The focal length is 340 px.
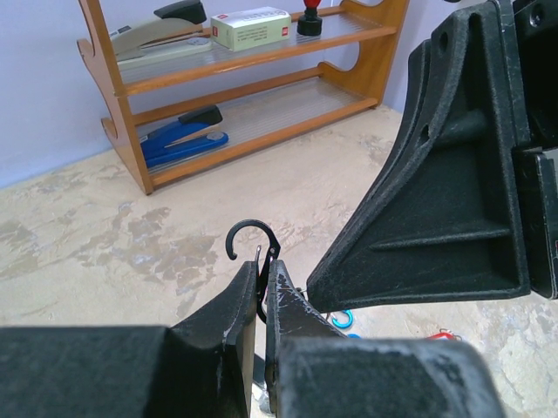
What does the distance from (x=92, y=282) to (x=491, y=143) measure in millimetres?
405

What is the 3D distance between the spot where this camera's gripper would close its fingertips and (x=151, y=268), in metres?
0.294

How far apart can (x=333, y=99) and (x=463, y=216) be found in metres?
0.636

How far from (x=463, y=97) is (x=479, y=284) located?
69 mm

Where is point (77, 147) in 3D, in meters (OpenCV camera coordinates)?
(-0.342, -0.107, 0.556)

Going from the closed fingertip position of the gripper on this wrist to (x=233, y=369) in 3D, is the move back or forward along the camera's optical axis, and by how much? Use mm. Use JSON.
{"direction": "back", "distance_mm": 89}

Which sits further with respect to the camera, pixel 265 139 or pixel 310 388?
pixel 265 139

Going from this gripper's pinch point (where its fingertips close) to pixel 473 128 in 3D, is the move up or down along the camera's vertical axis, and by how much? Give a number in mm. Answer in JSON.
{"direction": "up", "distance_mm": 54}

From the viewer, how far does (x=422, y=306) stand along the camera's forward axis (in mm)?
382

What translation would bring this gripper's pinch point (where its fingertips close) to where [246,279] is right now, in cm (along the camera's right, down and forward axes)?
(-0.5, -0.2, -3.1)

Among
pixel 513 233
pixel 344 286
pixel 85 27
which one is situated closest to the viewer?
pixel 513 233

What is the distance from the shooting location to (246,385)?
3.18 inches

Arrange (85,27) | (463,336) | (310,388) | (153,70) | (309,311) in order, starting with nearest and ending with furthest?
(310,388) < (309,311) < (463,336) < (153,70) < (85,27)

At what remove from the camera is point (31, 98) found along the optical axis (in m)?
0.479

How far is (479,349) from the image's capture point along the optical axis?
1.147 feet

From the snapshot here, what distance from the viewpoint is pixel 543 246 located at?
109mm

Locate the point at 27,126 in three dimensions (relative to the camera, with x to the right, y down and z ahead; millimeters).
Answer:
(-377, -126, 494)

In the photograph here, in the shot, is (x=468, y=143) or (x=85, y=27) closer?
(x=468, y=143)

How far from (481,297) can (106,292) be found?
37.1cm

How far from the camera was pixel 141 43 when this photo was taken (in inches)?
16.67

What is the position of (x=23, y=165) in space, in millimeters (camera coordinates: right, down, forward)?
(-402, -72, 517)

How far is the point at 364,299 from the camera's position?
138 mm

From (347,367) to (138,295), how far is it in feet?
1.272

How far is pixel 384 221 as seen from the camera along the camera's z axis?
0.436 ft

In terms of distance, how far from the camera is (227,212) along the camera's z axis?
47.0 cm

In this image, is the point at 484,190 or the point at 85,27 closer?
the point at 484,190

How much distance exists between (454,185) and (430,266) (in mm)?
33
